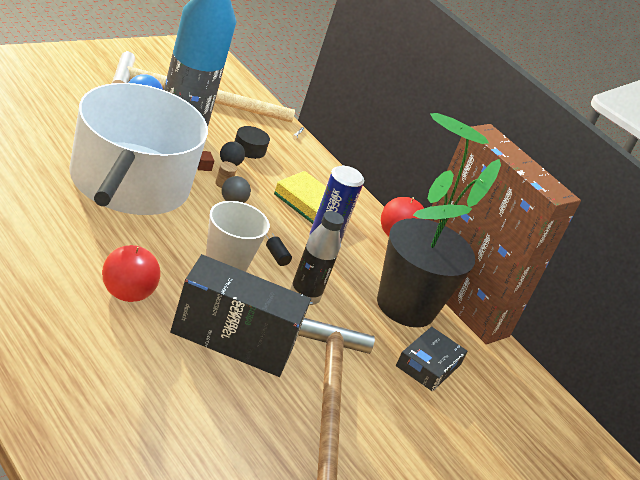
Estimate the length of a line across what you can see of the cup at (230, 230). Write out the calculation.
Actual size ≈ 7.9 cm
Edge pixels: (209, 222), (260, 243)
Apparent size = sqrt((260 - 209)^2 + (243 - 222)^2) = 55 px
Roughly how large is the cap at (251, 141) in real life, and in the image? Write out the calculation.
Actual size ≈ 5.7 cm
Edge pixels: (236, 137), (267, 147)
Apparent size = sqrt((267 - 236)^2 + (147 - 137)^2) = 33 px
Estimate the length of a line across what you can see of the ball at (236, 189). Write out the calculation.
Actual size ≈ 4.5 cm
Edge pixels: (222, 189), (250, 189)
Apparent size = 250 - 222 = 28 px
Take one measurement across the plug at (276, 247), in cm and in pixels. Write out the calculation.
Actual size ≈ 5.0 cm
Edge pixels: (270, 238), (287, 264)
Apparent size = sqrt((287 - 270)^2 + (264 - 238)^2) = 31 px
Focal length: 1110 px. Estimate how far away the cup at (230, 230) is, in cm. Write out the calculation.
Depth = focal length * actual size / apparent size = 1110 * 7.9 / 55 = 159.4 cm
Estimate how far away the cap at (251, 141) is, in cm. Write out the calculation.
Depth = focal length * actual size / apparent size = 1110 * 5.7 / 33 = 191.7 cm
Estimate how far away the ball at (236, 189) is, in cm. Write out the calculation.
Depth = focal length * actual size / apparent size = 1110 * 4.5 / 28 = 178.4 cm
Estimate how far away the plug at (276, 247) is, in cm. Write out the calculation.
Depth = focal length * actual size / apparent size = 1110 * 5.0 / 31 = 179.0 cm
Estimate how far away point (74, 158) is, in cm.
170.8
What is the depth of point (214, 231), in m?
1.593
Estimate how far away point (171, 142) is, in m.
1.831
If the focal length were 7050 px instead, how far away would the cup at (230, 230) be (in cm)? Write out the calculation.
Depth = focal length * actual size / apparent size = 7050 * 7.9 / 55 = 1012.6 cm
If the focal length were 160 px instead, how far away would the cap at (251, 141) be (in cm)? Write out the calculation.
Depth = focal length * actual size / apparent size = 160 * 5.7 / 33 = 27.6 cm
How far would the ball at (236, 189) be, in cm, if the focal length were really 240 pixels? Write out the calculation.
Depth = focal length * actual size / apparent size = 240 * 4.5 / 28 = 38.6 cm
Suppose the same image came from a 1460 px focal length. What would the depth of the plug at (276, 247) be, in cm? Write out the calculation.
Depth = focal length * actual size / apparent size = 1460 * 5.0 / 31 = 235.5 cm
